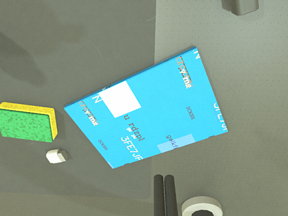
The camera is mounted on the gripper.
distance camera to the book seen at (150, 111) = 347 millimetres.
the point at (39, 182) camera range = 479 millimetres.
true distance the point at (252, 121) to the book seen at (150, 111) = 175 millimetres.
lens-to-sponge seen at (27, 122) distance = 354 millimetres.
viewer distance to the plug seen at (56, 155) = 406 millimetres.
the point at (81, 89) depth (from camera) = 344 millimetres.
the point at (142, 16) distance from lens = 280 millimetres.
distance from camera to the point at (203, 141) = 389 millimetres.
